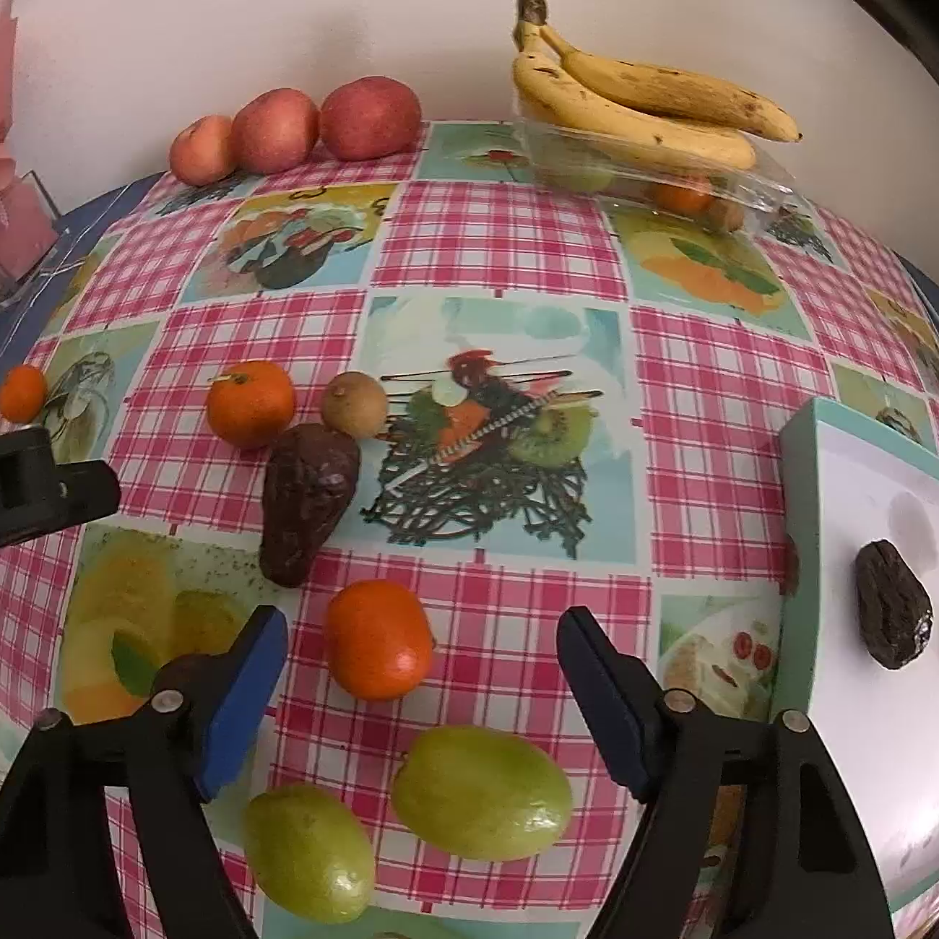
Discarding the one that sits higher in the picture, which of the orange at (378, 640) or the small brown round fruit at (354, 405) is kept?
the orange
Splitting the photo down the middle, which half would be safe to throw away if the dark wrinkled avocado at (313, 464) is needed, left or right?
right
